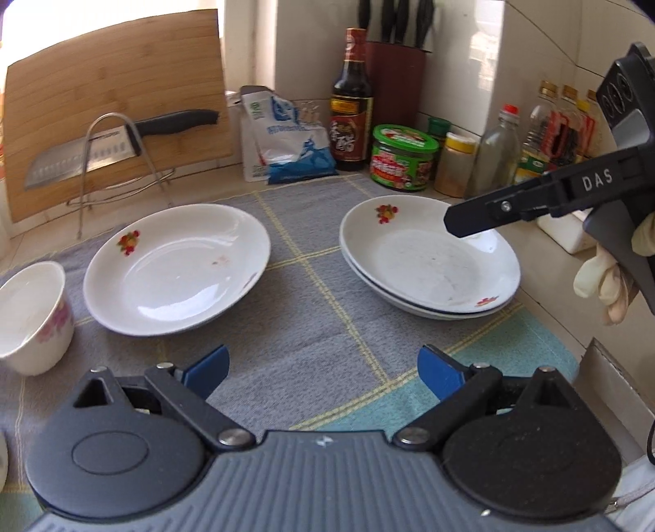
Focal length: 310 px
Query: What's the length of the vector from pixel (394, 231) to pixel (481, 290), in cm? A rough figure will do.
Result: Close to 12cm.
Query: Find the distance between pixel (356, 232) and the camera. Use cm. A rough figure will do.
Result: About 30cm from the camera.
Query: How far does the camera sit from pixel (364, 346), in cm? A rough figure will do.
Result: Pixel (364, 346) sits about 23cm away.
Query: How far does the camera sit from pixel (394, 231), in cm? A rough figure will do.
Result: 33cm or so.
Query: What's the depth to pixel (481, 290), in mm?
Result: Maybe 264mm.
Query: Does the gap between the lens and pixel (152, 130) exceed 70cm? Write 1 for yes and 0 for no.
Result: 0
